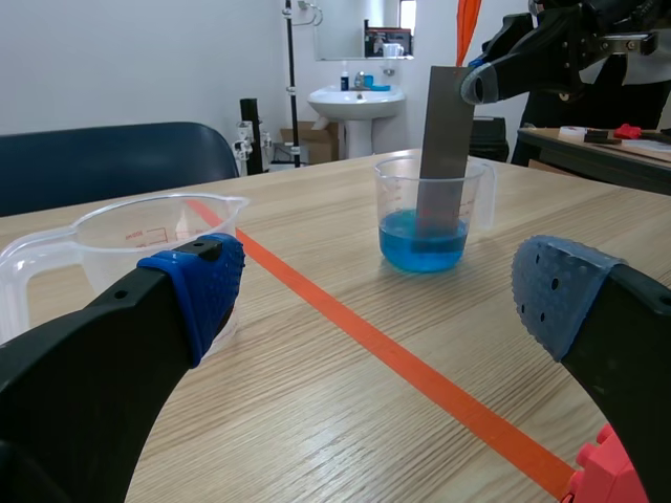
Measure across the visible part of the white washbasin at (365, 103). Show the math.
Actual size ≈ 56.6 cm
Edges: (309, 103), (401, 103)
Size in pixels = 401 - 309 = 92 px
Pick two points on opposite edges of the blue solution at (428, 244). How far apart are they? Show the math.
Actual size ≈ 7.4 cm
Edges: (380, 234), (463, 252)
Size in pixels = √((463 - 380)² + (252 - 234)²) = 85 px
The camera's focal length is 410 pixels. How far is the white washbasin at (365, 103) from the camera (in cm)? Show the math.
Distance from the camera = focal length · actual size / size in pixels = 410 · 56.6 / 92 = 252.2 cm
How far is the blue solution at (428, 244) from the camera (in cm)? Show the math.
Distance from the camera = focal length · actual size / size in pixels = 410 · 7.4 / 85 = 35.7 cm
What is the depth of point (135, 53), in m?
1.911
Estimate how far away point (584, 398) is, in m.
0.225
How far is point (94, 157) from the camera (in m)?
0.661
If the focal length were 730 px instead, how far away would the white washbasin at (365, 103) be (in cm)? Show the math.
Distance from the camera = focal length · actual size / size in pixels = 730 · 56.6 / 92 = 449.1 cm
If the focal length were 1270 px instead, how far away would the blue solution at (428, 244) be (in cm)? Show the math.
Distance from the camera = focal length · actual size / size in pixels = 1270 · 7.4 / 85 = 110.6 cm
